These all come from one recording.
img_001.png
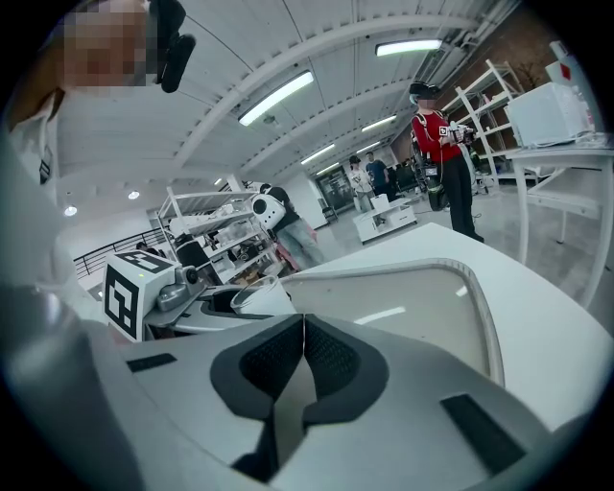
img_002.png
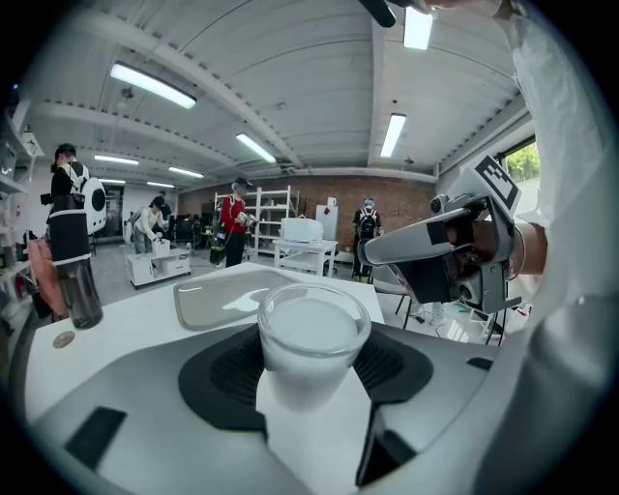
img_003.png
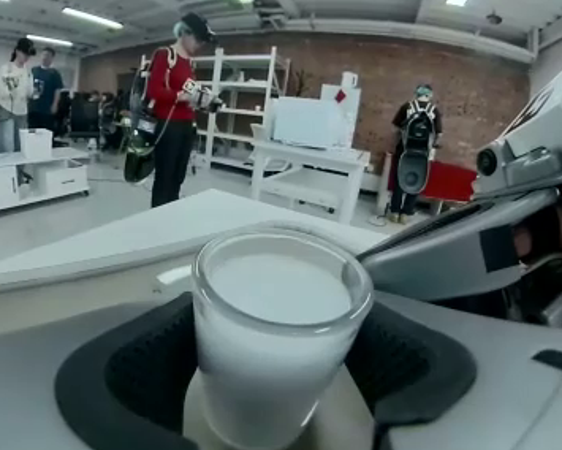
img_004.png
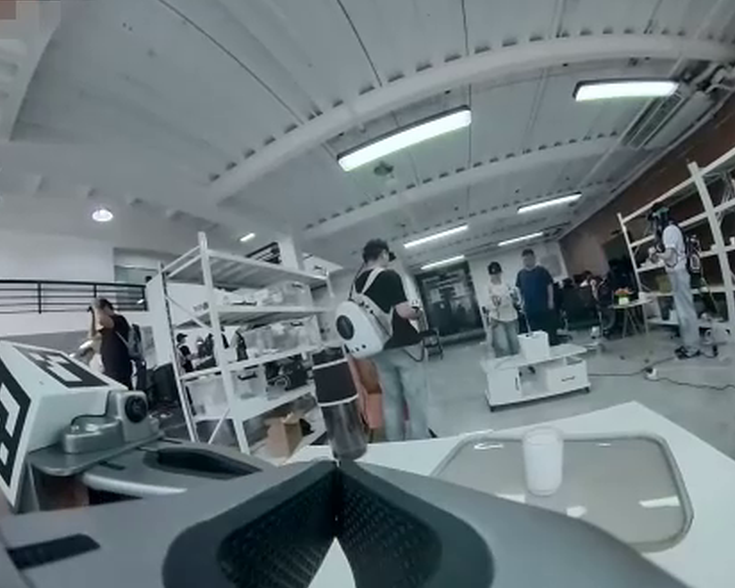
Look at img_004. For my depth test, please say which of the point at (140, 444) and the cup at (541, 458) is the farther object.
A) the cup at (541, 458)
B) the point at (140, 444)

A)

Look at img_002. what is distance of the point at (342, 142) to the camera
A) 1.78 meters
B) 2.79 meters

B)

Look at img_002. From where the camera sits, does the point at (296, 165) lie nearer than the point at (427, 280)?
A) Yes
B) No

B)

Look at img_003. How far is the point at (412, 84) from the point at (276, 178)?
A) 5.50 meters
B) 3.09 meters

B)

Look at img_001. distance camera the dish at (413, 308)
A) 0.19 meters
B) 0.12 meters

B)

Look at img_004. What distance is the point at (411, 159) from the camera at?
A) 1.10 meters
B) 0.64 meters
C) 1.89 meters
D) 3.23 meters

D)

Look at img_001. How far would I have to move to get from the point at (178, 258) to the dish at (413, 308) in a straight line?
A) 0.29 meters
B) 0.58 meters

B)

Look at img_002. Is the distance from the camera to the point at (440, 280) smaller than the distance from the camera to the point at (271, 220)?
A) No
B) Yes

B)

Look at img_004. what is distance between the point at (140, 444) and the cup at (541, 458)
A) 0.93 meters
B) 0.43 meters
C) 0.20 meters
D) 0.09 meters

B)

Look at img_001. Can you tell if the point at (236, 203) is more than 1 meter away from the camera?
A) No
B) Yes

B)

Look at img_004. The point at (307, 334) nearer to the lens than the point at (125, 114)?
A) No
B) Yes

A)

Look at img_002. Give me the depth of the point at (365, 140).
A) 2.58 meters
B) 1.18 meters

A)

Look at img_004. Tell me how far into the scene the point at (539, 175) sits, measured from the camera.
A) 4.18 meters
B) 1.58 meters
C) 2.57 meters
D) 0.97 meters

A)

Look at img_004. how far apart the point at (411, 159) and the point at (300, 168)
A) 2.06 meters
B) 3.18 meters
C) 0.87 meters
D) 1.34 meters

D)

